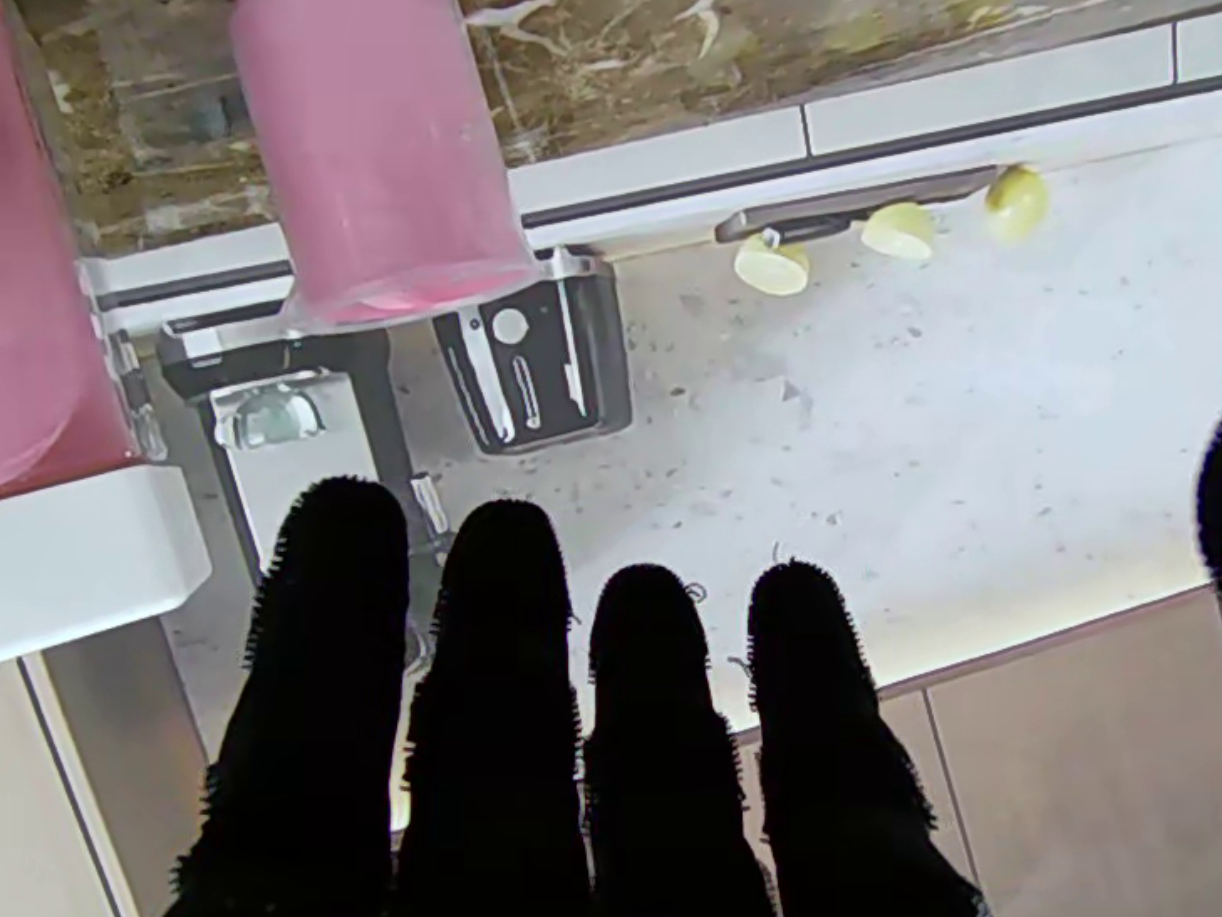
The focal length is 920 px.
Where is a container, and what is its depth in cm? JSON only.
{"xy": [356, 64], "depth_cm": 21.4}
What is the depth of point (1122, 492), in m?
0.608
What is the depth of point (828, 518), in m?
0.589
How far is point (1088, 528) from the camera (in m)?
0.609
